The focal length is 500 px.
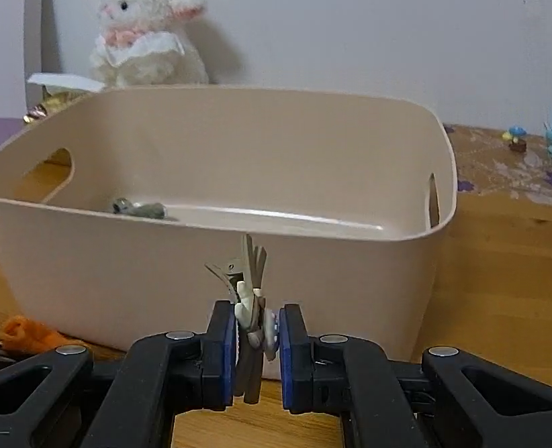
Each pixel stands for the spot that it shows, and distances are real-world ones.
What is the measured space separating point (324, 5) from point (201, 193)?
0.33 meters

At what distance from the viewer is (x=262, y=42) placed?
65.6cm

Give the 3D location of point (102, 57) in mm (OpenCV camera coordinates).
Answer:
(-221, -212, 588)

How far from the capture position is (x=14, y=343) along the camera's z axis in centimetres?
25.3

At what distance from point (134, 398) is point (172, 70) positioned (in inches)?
22.53

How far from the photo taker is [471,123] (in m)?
0.64

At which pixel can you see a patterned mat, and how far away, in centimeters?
(530,167), 53.0 centimeters

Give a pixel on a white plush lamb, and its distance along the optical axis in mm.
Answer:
(144, 25), 572 mm

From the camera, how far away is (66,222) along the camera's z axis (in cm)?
24.2

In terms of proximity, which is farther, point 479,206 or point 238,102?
point 479,206

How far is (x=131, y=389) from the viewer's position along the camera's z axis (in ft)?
0.25

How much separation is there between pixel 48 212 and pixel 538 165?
0.52 metres

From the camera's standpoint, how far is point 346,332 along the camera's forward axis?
0.25m

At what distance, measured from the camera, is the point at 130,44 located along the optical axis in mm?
579

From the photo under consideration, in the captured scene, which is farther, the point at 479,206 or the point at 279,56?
the point at 279,56

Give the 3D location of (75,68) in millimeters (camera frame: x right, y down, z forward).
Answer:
(-329, -254, 750)

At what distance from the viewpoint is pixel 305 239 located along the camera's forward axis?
0.22 meters

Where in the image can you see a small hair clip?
(246, 301)

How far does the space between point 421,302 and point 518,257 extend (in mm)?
199

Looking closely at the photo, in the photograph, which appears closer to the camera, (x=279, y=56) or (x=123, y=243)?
(x=123, y=243)
